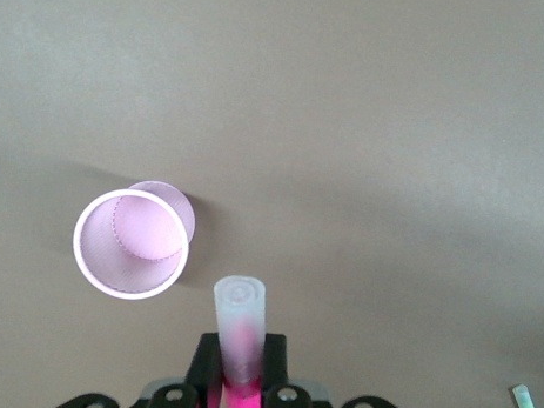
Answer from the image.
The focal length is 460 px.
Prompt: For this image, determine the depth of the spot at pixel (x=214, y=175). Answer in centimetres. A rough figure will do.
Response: Around 45 centimetres.

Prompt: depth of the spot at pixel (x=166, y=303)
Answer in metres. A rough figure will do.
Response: Around 0.47 metres.

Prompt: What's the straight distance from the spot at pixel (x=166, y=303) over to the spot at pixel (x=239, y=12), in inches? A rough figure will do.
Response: Around 12 inches.

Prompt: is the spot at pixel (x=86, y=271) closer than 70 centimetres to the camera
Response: Yep.

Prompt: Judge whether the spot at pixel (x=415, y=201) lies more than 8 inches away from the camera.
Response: Yep.

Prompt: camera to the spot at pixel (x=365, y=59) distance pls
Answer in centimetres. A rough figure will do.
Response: Around 44 centimetres.

